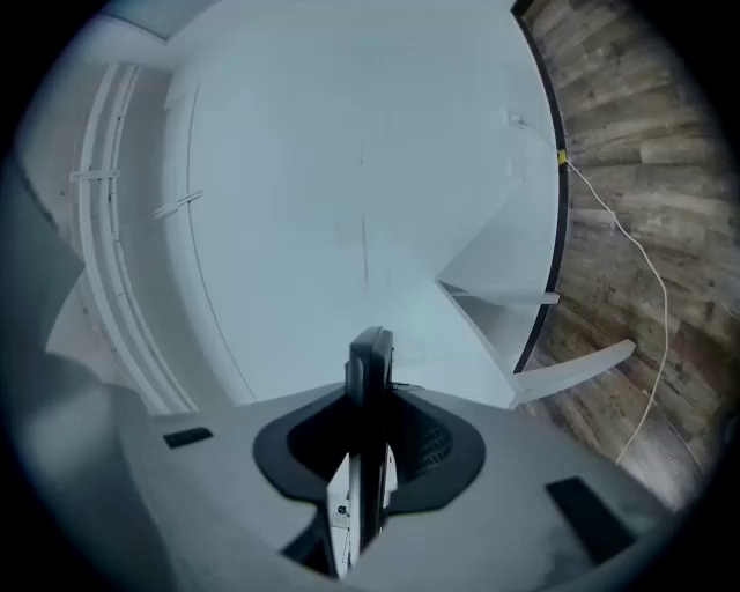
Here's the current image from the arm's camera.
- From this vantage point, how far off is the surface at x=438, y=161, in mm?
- Roughly 642 mm
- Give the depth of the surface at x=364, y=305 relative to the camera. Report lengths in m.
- Roughly 0.926 m
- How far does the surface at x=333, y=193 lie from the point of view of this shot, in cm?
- Roughly 73.2 cm
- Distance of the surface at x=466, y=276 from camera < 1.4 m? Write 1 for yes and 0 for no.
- 1
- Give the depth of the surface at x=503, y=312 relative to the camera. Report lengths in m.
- Roughly 0.876 m
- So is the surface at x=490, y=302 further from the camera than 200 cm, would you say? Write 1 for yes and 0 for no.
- 0
